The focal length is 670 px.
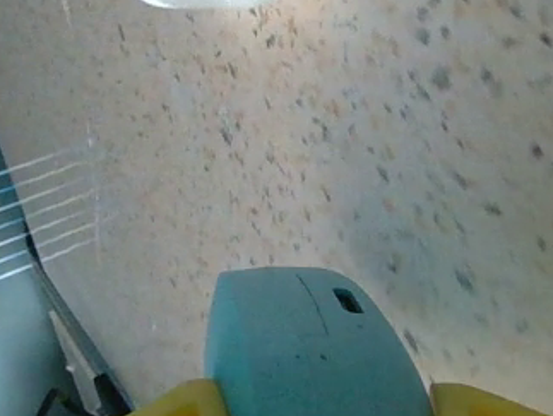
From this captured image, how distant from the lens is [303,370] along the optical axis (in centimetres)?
8.3

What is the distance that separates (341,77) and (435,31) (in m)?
0.027

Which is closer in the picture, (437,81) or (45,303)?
(437,81)

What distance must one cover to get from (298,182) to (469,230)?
0.052 metres

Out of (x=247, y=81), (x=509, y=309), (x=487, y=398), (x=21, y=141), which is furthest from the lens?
(x=21, y=141)

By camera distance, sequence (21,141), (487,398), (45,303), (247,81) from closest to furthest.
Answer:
(487,398) < (247,81) < (21,141) < (45,303)

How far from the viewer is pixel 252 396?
8.0cm

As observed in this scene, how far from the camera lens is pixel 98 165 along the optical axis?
309 mm

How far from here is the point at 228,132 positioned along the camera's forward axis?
0.563 ft

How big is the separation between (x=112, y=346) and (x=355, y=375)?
1.375 ft

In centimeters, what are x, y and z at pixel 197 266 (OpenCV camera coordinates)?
(-2.7, 2.0, 23.9)

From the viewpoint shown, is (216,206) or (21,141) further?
(21,141)

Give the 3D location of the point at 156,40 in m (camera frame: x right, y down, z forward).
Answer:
(-0.034, -0.048, 0.191)

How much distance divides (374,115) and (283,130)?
35 millimetres

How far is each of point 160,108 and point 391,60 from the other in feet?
0.384

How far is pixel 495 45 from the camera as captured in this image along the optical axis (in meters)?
0.087

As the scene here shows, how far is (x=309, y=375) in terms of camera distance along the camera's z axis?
0.270 ft

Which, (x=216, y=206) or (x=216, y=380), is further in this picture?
(x=216, y=206)

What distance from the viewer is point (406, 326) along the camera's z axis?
134 millimetres

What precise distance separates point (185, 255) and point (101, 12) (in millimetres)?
88

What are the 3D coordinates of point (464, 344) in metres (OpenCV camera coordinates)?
(0.034, 0.024, 0.119)

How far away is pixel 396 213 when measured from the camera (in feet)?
0.399

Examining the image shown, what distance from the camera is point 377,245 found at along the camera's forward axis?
0.430 ft
